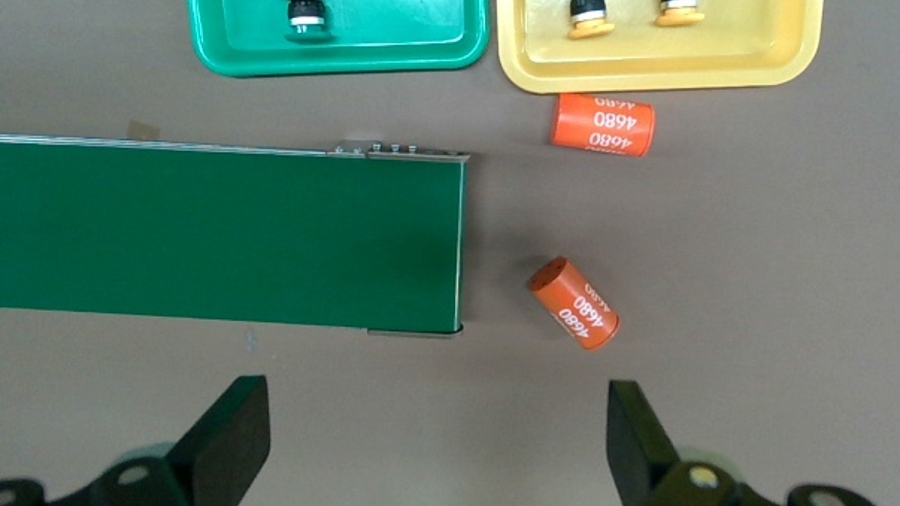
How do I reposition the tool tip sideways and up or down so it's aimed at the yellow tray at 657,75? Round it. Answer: Right 0.16 meters; up 0.11 meters.
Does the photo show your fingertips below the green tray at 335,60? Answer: Yes.
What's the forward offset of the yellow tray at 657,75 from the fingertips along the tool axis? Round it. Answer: Approx. 0.34 meters.
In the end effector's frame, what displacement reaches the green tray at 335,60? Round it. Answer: Left 0.11 meters; up 0.13 meters; forward 0.35 meters.
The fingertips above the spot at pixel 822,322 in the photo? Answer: No.
